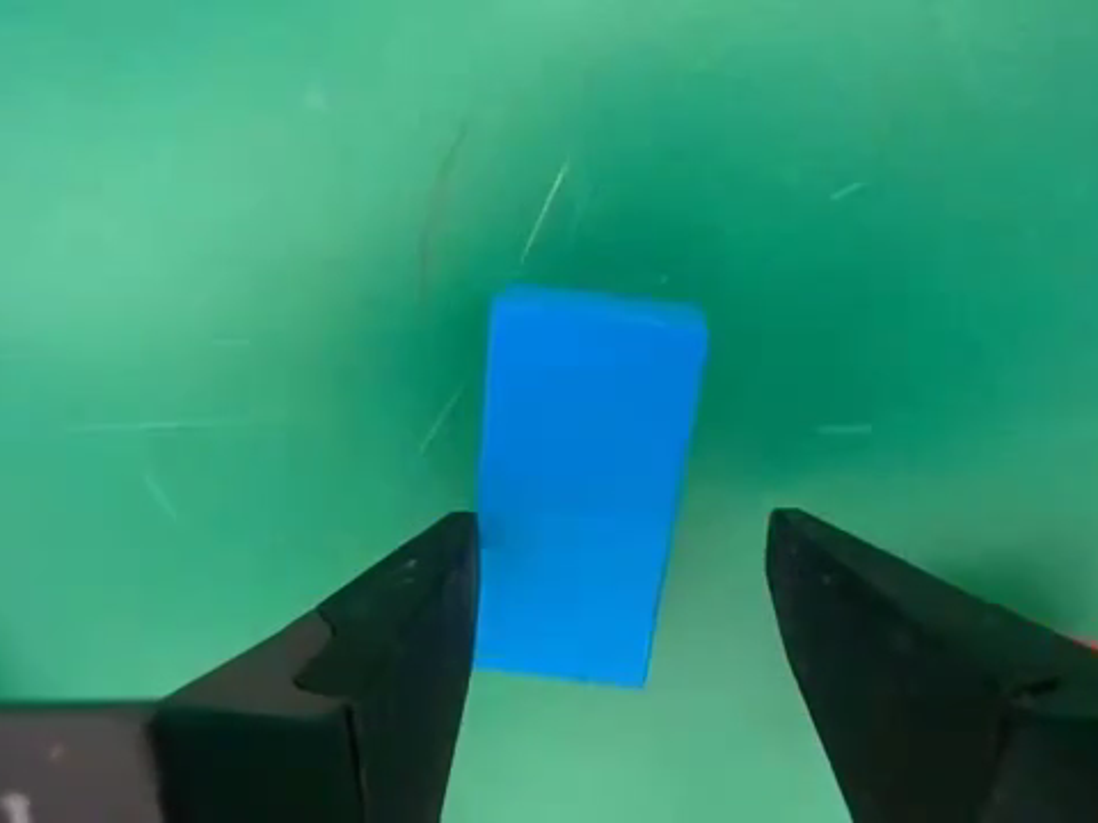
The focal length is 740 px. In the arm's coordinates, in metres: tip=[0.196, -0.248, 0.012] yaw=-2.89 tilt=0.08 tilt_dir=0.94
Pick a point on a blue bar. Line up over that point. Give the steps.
Blue bar: at (589, 515)
Spot straight below the gripper: (616, 547)
Offset right in the picture ≈ -0.004 m
Offset up in the picture ≈ 0.007 m
Picture right, in the arm's axes = (cos(yaw), sin(yaw)) = (cos(-2.89), sin(-2.89)) = (-0.969, -0.249)
Picture up, in the arm's axes = (-sin(yaw), cos(yaw)) = (0.249, -0.969)
Move = offset right * picture right + offset up * picture up = -0.004 * (-0.969, -0.249) + 0.007 * (0.249, -0.969) = (0.006, -0.006) m
New position = tip + move = (0.196, -0.248) + (0.006, -0.006) = (0.202, -0.254) m
Length of the move = sqrt(0.006^2 + (-0.006)^2) = 0.008 m
Already lined up (within 0.02 m)? 0.008 < 0.02, so yes
